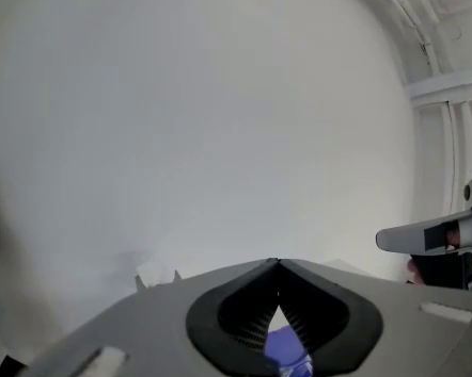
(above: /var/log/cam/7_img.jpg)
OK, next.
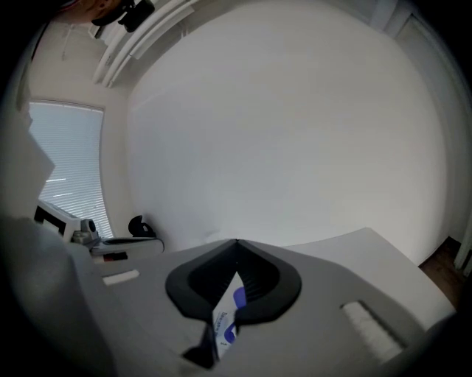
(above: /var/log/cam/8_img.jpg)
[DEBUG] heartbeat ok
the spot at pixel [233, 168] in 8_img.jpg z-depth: 48.8 cm
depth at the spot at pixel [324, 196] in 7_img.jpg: 55.5 cm
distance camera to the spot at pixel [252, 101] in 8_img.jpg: 42.3 cm
